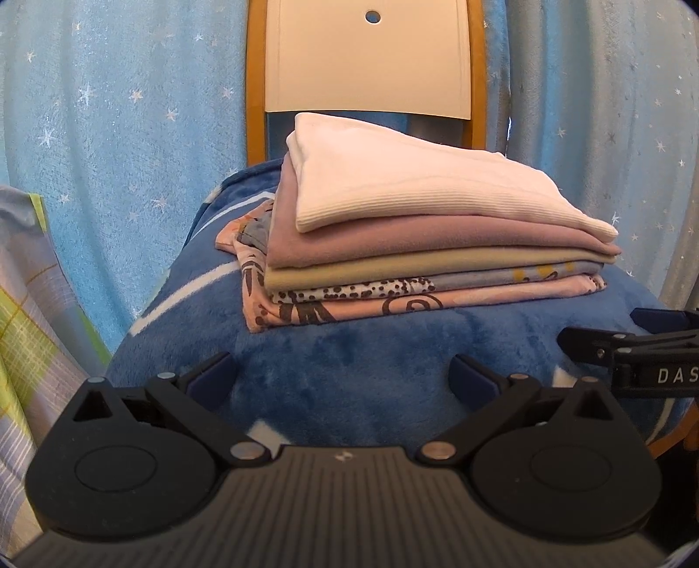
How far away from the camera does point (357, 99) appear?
517mm

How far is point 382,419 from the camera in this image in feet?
0.422

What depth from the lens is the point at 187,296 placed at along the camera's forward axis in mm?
206

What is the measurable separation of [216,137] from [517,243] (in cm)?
46.9

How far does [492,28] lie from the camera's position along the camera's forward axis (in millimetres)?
501

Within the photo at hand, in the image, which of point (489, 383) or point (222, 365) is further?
point (222, 365)

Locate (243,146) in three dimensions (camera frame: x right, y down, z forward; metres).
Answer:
(-0.168, -0.219, 0.497)

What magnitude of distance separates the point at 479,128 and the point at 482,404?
63.2 cm

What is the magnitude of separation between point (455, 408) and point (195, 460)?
112 millimetres

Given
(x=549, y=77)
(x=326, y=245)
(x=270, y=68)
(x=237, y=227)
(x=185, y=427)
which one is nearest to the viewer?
(x=185, y=427)

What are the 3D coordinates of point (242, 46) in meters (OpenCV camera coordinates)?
(-0.167, -0.381, 0.420)

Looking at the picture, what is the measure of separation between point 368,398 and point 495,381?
60 mm

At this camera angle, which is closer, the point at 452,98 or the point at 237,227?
the point at 237,227

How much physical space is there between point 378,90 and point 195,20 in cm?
34.5

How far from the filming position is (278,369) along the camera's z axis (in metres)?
0.152

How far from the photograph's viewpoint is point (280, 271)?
0.174 meters

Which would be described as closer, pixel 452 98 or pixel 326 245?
pixel 326 245

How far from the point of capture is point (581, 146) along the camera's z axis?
53.6cm

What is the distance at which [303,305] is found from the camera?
0.581 ft

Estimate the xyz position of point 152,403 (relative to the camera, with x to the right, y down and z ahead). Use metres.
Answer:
(-0.056, 0.037, 0.078)

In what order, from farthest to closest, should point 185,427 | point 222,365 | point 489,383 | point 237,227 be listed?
point 237,227
point 222,365
point 489,383
point 185,427

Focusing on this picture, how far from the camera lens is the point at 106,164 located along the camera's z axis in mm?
366

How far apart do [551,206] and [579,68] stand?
24.36 inches
